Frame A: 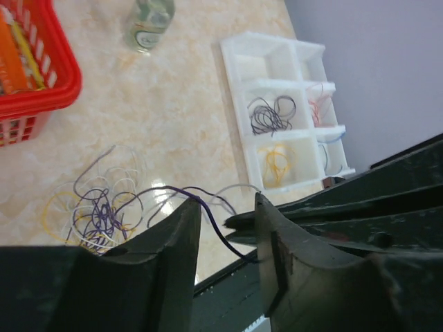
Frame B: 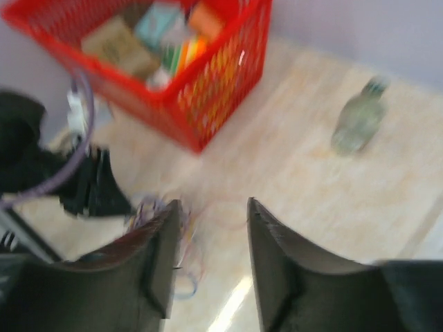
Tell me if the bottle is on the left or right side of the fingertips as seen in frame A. Left
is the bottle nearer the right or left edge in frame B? Right
